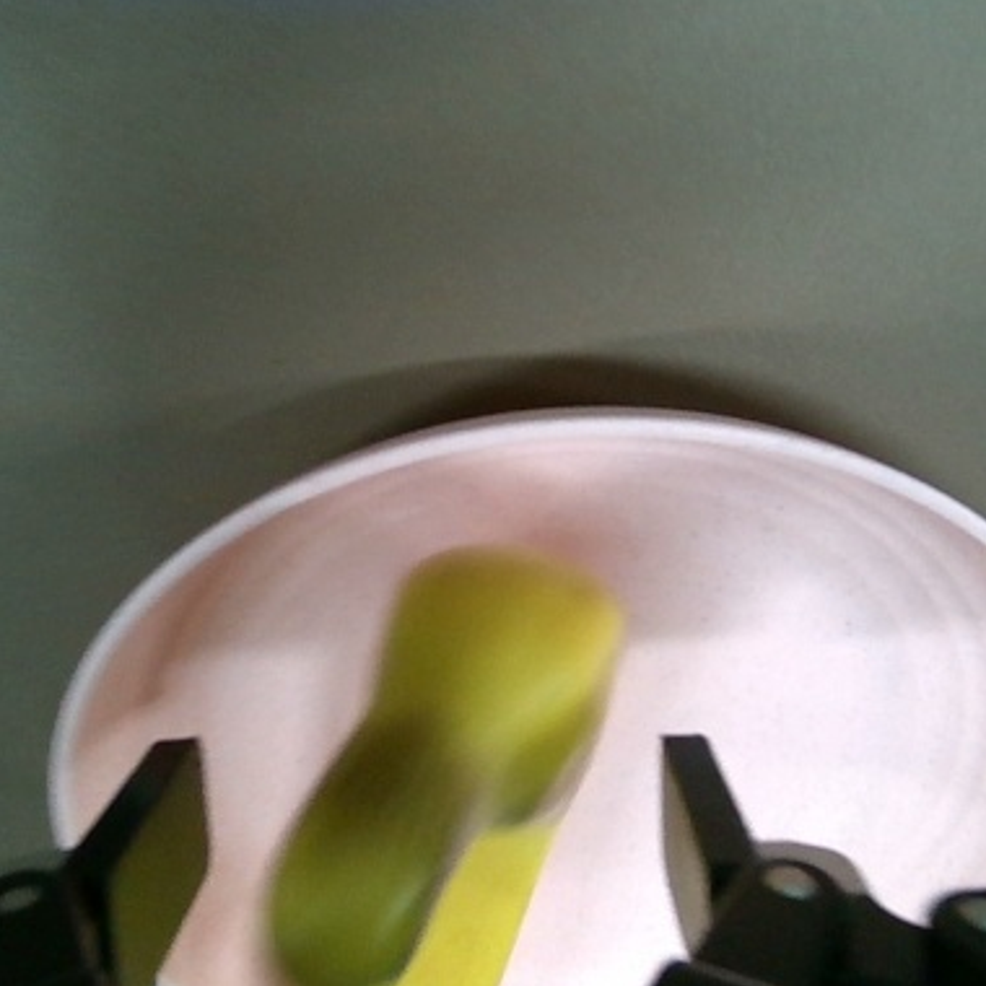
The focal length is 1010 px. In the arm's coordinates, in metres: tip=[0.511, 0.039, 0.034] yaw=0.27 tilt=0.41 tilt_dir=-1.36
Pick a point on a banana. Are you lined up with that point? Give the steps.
Banana: at (455, 748)
Spot straight below the gripper: (432, 779)
Gap right in the image ≈ 0.005 m
Gap up in the image ≈ 0.019 m
Image right, in the arm's axes = (cos(yaw), sin(yaw)) = (cos(0.27), sin(0.27)) = (0.964, 0.267)
Image up, in the arm's axes = (-sin(yaw), cos(yaw)) = (-0.267, 0.964)
Move = gap right * image right + gap up * image up = 0.005 * (0.964, 0.267) + 0.019 * (-0.267, 0.964) = (0.000, 0.020) m
New position = tip + move = (0.511, 0.039) + (0.000, 0.020) = (0.511, 0.059) m
Length of the move = sqrt(0.000^2 + 0.020^2) = 0.02000 m
Lined up (within 0.02 m)? 0.02000 >= 0.02, so no
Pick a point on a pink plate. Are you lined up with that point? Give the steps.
Pink plate: at (883, 673)
Spot straight below the gripper: (432, 779)
Gap right in the image ≈ 0.080 m
Gap up in the image ≈ 0.004 m
Image right, in the arm's axes = (cos(yaw), sin(yaw)) = (cos(0.27), sin(0.27)) = (0.964, 0.267)
Image up, in the arm's axes = (-sin(yaw), cos(yaw)) = (-0.267, 0.964)
Move = gap right * image right + gap up * image up = 0.080 * (0.964, 0.267) + 0.004 * (-0.267, 0.964) = (0.076, 0.025) m
New position = tip + move = (0.511, 0.039) + (0.076, 0.025) = (0.587, 0.064) m
Length of the move = sqrt(0.076^2 + 0.025^2) = 0.080 m
Lined up (within 0.02 m)? 0.080 >= 0.02, so no
